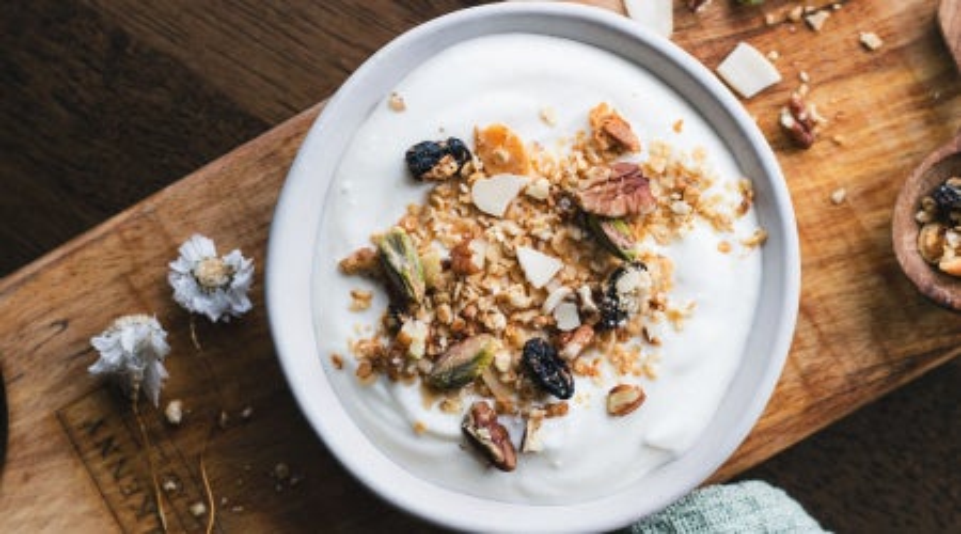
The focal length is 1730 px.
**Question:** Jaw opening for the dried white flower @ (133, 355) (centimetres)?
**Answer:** 2.2 cm.

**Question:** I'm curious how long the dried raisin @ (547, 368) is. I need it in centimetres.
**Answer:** 1.8 cm.

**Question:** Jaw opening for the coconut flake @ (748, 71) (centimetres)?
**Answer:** 1.3 cm.

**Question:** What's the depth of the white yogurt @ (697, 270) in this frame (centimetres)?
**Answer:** 45.7 cm.

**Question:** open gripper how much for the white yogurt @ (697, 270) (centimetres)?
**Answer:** 12.0 cm.

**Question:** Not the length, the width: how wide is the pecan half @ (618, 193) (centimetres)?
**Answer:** 1.4 cm.

